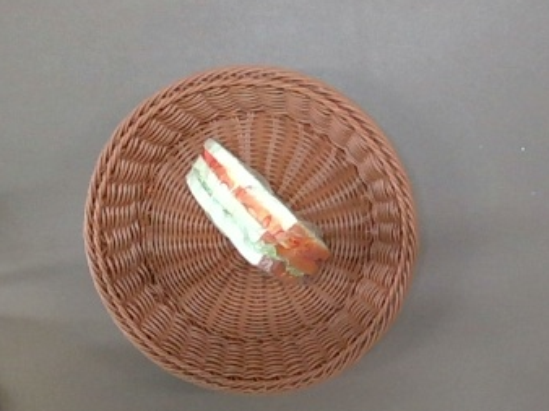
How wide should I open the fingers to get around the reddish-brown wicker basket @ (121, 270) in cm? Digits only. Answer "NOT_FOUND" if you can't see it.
29.1
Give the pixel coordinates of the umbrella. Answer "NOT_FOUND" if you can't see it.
NOT_FOUND
